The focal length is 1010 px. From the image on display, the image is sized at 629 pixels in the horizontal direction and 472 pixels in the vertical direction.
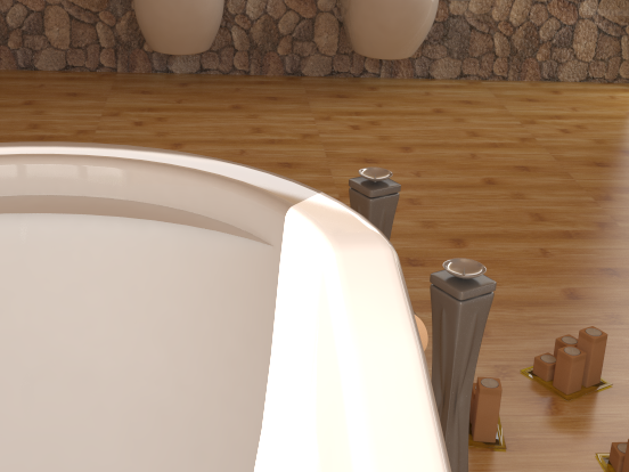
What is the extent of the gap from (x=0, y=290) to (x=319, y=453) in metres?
0.56

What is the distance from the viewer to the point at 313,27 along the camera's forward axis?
4.47 m

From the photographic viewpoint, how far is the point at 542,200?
3277 millimetres

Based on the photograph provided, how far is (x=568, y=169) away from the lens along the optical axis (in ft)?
11.7

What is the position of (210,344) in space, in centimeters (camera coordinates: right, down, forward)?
(-14, 15, 139)

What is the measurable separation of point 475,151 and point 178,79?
145 centimetres

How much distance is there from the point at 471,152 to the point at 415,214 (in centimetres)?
69

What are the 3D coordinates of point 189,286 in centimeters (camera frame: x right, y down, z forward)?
(-17, 7, 139)

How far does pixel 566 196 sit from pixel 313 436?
2.33m

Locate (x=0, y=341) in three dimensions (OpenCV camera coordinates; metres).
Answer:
(-0.44, 0.15, 1.43)

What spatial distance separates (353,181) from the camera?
2.02 m

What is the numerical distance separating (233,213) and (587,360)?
116 centimetres

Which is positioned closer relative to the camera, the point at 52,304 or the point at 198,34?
the point at 52,304

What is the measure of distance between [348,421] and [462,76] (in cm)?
382

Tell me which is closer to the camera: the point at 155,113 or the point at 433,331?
the point at 433,331

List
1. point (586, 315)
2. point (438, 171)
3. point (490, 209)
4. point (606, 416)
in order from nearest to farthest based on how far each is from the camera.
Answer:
1. point (606, 416)
2. point (586, 315)
3. point (490, 209)
4. point (438, 171)

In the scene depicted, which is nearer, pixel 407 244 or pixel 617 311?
pixel 617 311

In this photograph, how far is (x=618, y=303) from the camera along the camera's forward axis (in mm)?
2619

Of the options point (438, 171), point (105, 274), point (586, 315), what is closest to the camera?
point (105, 274)

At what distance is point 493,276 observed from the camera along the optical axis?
2.73 metres

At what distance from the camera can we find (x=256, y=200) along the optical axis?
1296mm

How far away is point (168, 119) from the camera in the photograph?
389 cm

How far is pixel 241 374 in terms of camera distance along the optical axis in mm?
1367
